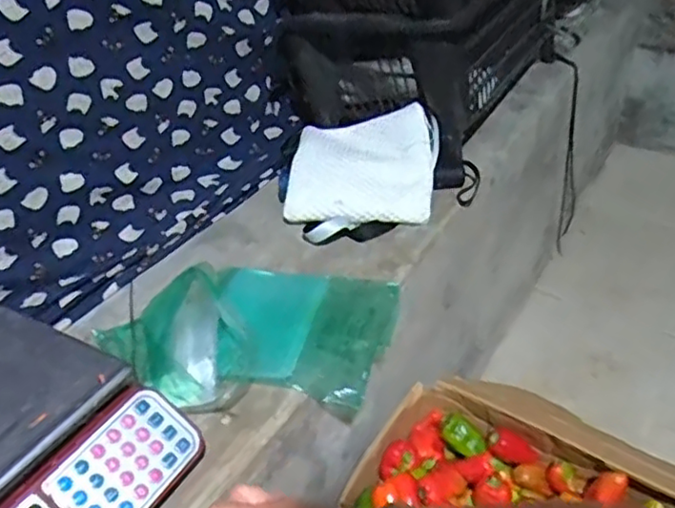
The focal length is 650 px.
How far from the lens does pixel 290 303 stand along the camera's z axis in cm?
83.4

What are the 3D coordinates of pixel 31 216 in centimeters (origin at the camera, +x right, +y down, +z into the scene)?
(-40.4, -5.0, 85.3)

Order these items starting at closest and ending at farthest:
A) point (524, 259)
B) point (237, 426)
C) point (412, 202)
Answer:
point (237, 426) < point (412, 202) < point (524, 259)

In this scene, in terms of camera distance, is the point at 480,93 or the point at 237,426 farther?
the point at 480,93

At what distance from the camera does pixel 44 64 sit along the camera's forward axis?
2.658 ft

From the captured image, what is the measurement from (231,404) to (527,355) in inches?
32.14

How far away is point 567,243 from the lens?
5.233 feet

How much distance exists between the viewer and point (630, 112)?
6.430 feet

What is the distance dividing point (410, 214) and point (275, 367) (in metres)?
0.332

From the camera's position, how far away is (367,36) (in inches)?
39.88

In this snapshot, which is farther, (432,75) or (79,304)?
(432,75)

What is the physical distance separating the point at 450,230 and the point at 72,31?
596 mm

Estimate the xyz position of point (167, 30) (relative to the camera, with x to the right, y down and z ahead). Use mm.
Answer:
(-253, -332, 959)

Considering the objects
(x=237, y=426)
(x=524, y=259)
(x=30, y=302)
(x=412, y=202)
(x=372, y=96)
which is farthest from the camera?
(x=524, y=259)

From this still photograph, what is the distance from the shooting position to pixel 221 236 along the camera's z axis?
1.028 meters

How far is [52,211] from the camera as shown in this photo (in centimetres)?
87.3

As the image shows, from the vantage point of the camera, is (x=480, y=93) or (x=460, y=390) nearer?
(x=460, y=390)

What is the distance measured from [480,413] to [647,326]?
2.283 ft

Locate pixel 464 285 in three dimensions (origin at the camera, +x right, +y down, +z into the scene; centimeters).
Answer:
(22.4, 5.6, 113.5)

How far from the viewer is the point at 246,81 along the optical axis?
3.730ft

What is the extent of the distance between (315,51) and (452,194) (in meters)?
0.344

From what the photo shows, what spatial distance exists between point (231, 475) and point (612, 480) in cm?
44.3

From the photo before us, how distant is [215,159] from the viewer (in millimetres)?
1111
